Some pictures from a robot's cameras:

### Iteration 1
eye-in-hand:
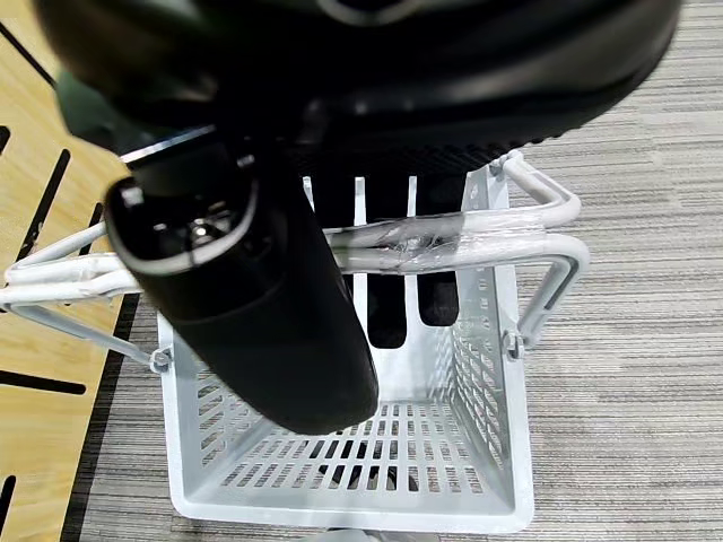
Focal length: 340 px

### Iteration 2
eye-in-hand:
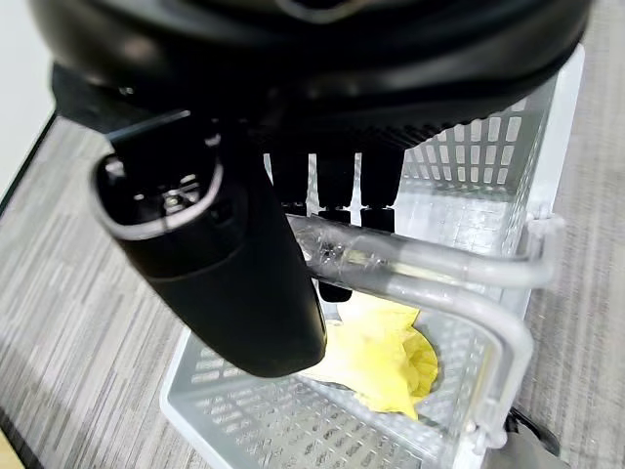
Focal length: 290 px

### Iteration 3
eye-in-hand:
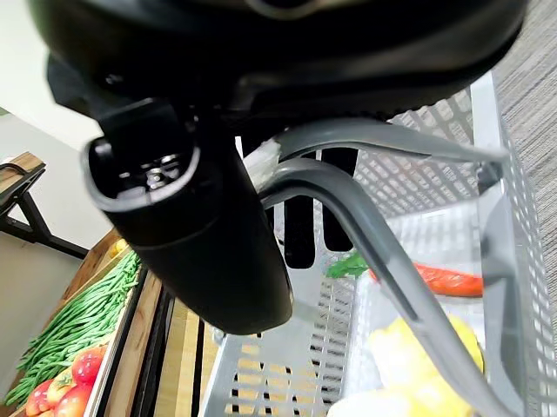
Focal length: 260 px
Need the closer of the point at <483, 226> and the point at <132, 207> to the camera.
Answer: The point at <132, 207>, it seems.
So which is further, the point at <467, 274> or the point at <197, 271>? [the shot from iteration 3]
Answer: The point at <467, 274> is farther.
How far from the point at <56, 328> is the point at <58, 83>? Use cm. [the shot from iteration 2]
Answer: About 151.9cm apart.
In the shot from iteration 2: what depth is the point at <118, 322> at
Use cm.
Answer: It's roughly 100.0cm from the lens.
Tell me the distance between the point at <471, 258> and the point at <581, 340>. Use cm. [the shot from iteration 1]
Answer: About 66.3cm.
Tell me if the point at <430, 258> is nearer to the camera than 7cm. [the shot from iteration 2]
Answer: No.
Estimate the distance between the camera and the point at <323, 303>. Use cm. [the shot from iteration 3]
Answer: Somewhere near 35.9cm.
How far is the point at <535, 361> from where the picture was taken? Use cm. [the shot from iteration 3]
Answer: Roughly 15.0cm from the viewpoint.
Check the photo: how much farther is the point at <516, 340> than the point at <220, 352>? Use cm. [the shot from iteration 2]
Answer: Just about 3.6cm.
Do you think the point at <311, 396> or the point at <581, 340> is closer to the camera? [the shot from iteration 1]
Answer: The point at <311, 396>, by the look of it.
